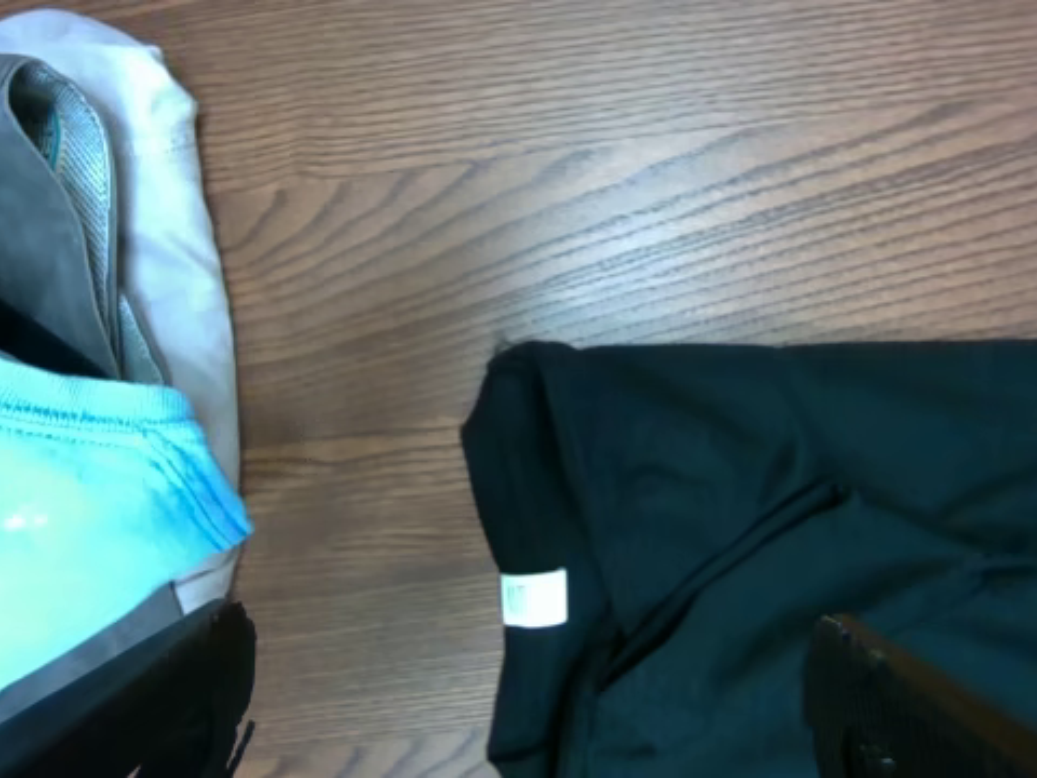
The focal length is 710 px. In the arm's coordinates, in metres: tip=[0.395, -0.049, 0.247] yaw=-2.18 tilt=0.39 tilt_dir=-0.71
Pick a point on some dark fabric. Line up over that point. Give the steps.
Dark fabric: pixel (951, 489)
Where the gripper would land: (511, 423)
Error right in the picture ≈ 0.216 m
Error up in the picture ≈ -0.031 m
Picture right, in the arm's axes = (cos(yaw), sin(yaw)) = (cos(-2.18), sin(-2.18)) = (-0.572, -0.820)
Picture up, in the arm's axes = (-sin(yaw), cos(yaw)) = (0.820, -0.572)
Move = error right × picture right + error up × picture up = 0.216 × (-0.572, -0.820) + (-0.031) × (0.820, -0.572) = (-0.149, -0.159) m
Target = tip + move = (0.395, -0.049) + (-0.149, -0.159) = (0.246, -0.208) m
Distance to move = √((-0.149)² + (-0.159)²) = 0.218 m
Lined up before the move (within 0.02 m)? 0.218 ≥ 0.02, so no
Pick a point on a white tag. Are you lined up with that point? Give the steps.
White tag: pixel (534, 593)
Where the gripper would land: (511, 423)
Error right in the picture ≈ 0.012 m
Error up in the picture ≈ -0.082 m
Picture right, in the arm's axes = (cos(yaw), sin(yaw)) = (cos(-2.18), sin(-2.18)) = (-0.572, -0.820)
Picture up, in the arm's axes = (-sin(yaw), cos(yaw)) = (0.820, -0.572)
Move = error right × picture right + error up × picture up = 0.012 × (-0.572, -0.820) + (-0.082) × (0.820, -0.572) = (-0.074, 0.037) m
Target = tip + move = (0.395, -0.049) + (-0.074, 0.037) = (0.321, -0.012) m
Distance to move = √((-0.074)² + 0.037²) = 0.083 m
Lined up (within 0.02 m)? 0.083 ≥ 0.02, so no
